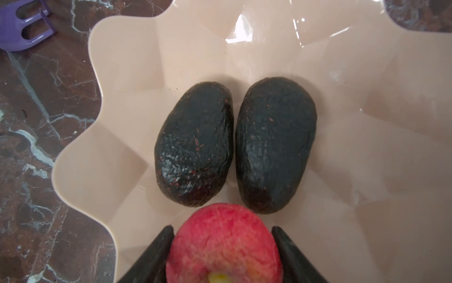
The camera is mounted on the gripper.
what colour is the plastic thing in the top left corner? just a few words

purple

Is the gripper currently to the right of the bowl near x=122, y=98, so that it must move left? True or false?

True.

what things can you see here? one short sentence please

there's a pale wavy-edged bowl with two dark avocado-like items, a round red fruit by the gripper, and part of a purple plastic thing on a dark marbled surface.

Give the horizontal offset in the image from the fingertips to the red apple near x=225, y=242. [cm]

Right: 0.3 cm.

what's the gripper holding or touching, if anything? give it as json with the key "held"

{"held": "round red fruit, looks like an apple"}

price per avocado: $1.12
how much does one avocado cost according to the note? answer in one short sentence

one avocado costs $1.12.

